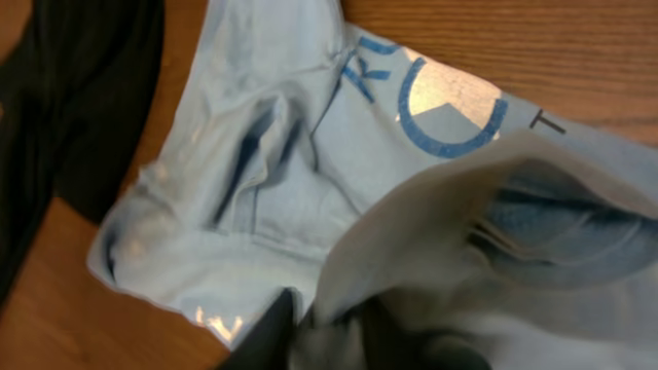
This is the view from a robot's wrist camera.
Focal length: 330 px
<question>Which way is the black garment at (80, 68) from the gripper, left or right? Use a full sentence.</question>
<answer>To reach the black garment at (80, 68), the hand has to go left.</answer>
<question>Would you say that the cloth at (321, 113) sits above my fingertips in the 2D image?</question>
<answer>Yes.</answer>
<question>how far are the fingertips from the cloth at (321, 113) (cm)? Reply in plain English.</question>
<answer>Straight-line range from the fingertips to the cloth at (321, 113): 13.4 cm.</answer>
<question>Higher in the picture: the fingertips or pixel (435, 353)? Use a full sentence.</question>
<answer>The fingertips are higher in the picture.</answer>
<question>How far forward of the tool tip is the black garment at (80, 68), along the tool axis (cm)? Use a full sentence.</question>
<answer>Moving straight along its axis, the tool tip reaches the level of the black garment at (80, 68) after 28.9 cm.</answer>
